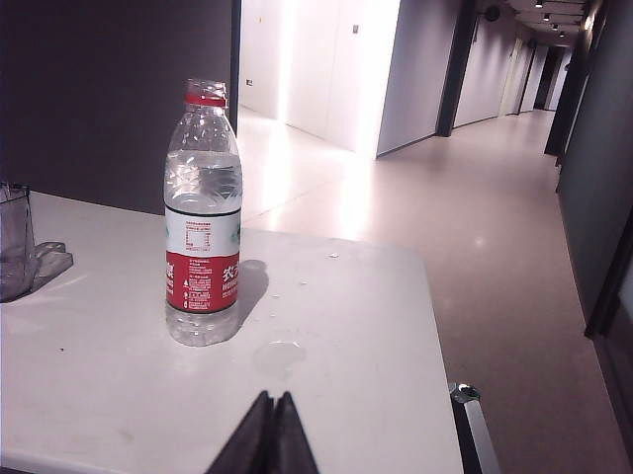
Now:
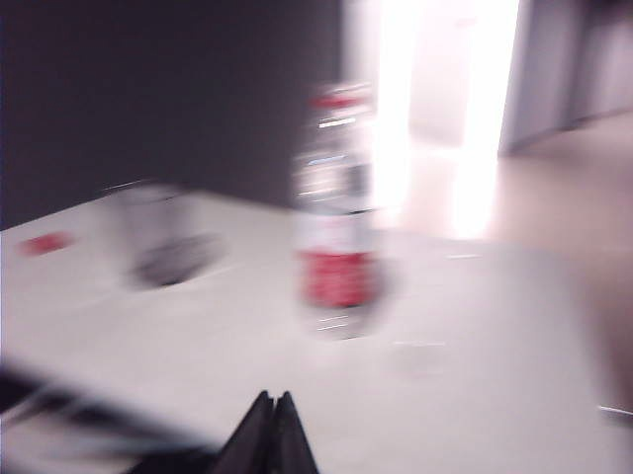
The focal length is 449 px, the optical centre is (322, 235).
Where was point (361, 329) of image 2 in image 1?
[230, 333]
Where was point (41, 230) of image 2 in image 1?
out of view
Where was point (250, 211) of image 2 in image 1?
[117, 213]
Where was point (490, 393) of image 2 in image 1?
[355, 384]
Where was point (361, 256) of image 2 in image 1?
[231, 258]
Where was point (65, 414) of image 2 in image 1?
out of view
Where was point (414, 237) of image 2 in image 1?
[292, 237]
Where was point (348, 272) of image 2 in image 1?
[216, 275]
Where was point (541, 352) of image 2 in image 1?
[402, 340]
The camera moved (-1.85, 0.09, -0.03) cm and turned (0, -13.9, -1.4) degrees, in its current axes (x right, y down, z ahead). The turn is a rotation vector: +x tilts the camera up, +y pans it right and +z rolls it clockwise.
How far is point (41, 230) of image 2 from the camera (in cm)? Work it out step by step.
Same point in image 1: out of view, so can't triangulate
Depth ≈ 63.5 cm
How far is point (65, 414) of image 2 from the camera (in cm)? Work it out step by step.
Same point in image 1: out of view, so can't triangulate
Depth ≈ 32.5 cm
